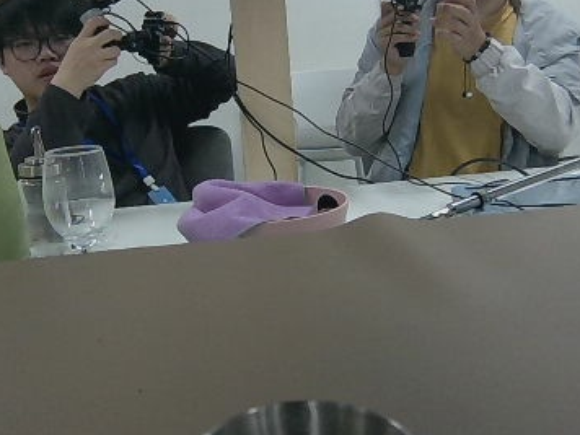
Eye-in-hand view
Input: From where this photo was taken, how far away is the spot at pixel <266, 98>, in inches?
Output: It's roughly 51.5 in from the lens.
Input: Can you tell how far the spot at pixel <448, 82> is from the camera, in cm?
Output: Its depth is about 150.6 cm.
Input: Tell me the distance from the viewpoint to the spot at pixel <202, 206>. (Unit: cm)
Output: I'd estimate 91.3 cm.
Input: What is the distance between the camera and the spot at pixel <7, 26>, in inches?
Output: Roughly 57.0 in from the viewpoint.
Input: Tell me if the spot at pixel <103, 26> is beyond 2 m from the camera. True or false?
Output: False.
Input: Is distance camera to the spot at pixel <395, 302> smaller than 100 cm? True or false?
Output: True.
